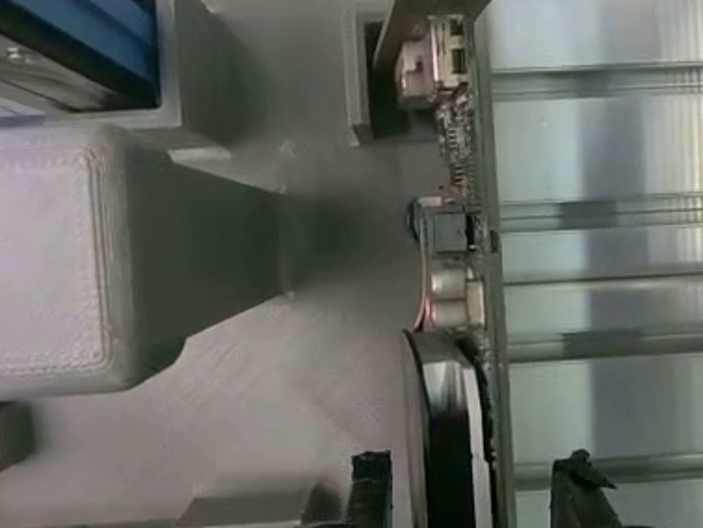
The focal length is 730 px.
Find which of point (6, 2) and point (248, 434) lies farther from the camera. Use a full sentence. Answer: Between point (6, 2) and point (248, 434), the one lying at greater depth is point (248, 434).
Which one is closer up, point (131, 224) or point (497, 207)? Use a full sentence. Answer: In this photo, of point (131, 224) and point (497, 207), the one closer to the camera is point (131, 224).
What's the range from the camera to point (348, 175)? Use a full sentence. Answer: Relative to the camera, point (348, 175) sits at a depth of 213 mm.
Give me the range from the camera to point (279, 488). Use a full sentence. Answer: The picture puts point (279, 488) at a depth of 217 mm.
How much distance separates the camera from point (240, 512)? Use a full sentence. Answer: Point (240, 512) appears at a camera distance of 205 mm.
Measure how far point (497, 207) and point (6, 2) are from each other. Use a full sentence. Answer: The estimated distance from point (6, 2) to point (497, 207) is 137 mm.
